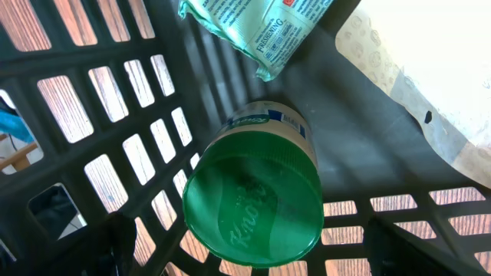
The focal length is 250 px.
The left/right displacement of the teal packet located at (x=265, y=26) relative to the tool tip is 1.0 centimetres right.
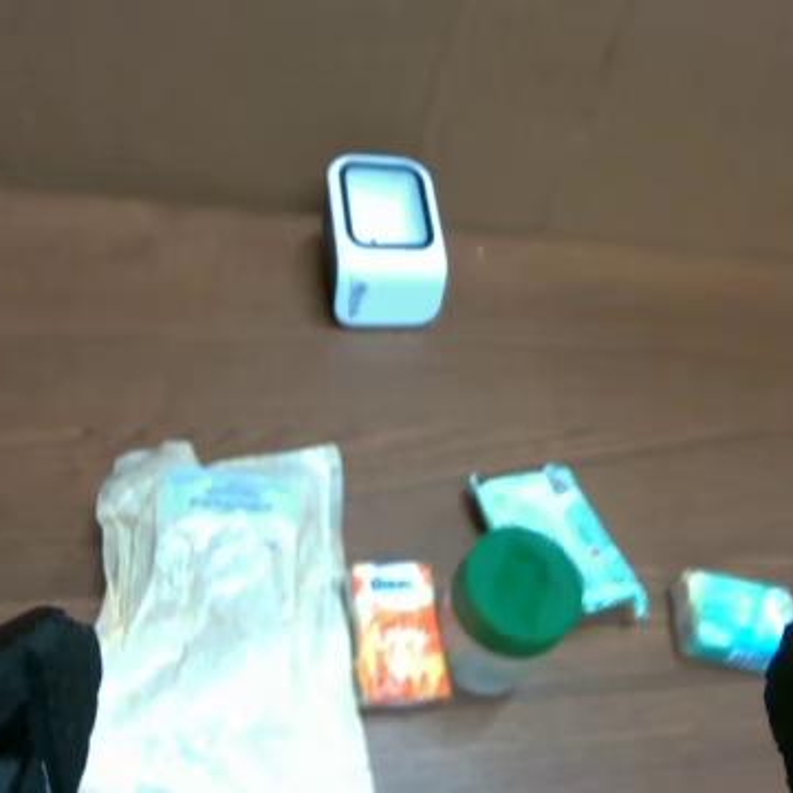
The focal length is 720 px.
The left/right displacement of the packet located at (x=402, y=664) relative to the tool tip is 1.3 centimetres left.
